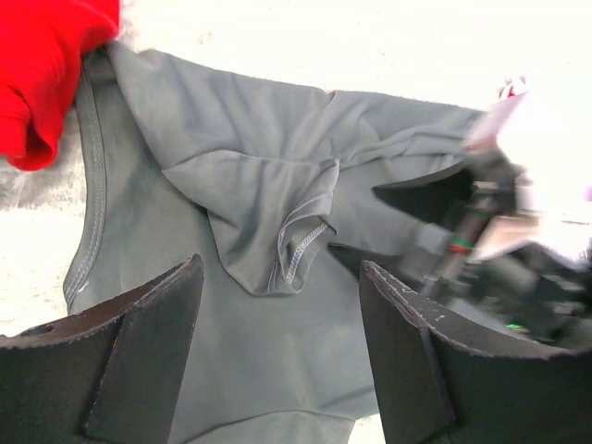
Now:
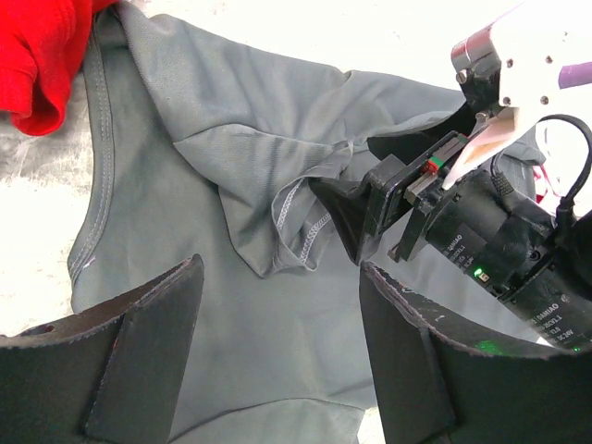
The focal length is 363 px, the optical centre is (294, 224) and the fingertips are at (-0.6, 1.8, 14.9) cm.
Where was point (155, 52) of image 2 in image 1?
[143, 86]
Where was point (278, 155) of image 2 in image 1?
[265, 177]
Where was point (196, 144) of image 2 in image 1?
[184, 171]
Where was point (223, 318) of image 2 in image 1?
[214, 335]
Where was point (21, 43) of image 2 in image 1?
[15, 92]
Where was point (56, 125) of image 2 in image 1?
[50, 160]
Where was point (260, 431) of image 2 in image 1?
[252, 443]
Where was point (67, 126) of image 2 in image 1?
[62, 158]
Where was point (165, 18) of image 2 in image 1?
[151, 54]
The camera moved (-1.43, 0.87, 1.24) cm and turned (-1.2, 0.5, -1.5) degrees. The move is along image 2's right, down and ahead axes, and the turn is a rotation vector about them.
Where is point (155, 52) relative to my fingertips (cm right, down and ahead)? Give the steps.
Same point in image 1: (143, 86)
Lens distortion: small
Without the rotation = (143, 86) rotated by (1.2, -0.5, 1.5) degrees = (142, 73)
Parallax in y = 73 - 52 = 21 px
Pixels from centre = 73 - 224 = -151 px
Depth = (focal length * move down - pixels from centre * move ahead) / parallax = (363 * 0.87 - (-151) * 1.24) / 21 = (315.81 - (-187.24)) / 21 = 503.05 / 21 = 24.0 cm
Right of the camera ≈ -9.3 cm
Down from the camera ≈ -11.5 cm
From the fingertips = (right, down, depth) - fingertips = (-9.3, -11.5, 24.0) - (-0.6, 1.8, 14.9) = (-8.7, -13.3, 9.1) cm
Between the fingers? no
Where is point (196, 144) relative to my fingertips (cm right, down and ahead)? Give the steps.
Same point in image 1: (184, 171)
Lens distortion: small
Without the rotation = (184, 171) rotated by (1.2, -0.5, 1.5) degrees = (182, 160)
Parallax in y = 160 - 144 = 16 px
Pixels from centre = 160 - 224 = -64 px
Depth = (focal length * move down - pixels from centre * move ahead) / parallax = (363 * 0.87 - (-64) * 1.24) / 16 = (315.81 - (-79.36)) / 16 = 395.17 / 16 = 24.7 cm
Right of the camera = (x - centre x) * depth / focal length = (196 - 294) * 24.7 / 363 = -6.7 cm
Down from the camera = (y - centre y) * depth / focal length = (144 - 224) * 24.7 / 363 = -5.4 cm
From the fingertips = (right, down, depth) - fingertips = (-6.7, -5.4, 24.7) - (-0.6, 1.8, 14.9) = (-6.1, -7.2, 9.8) cm
Between the fingers? no
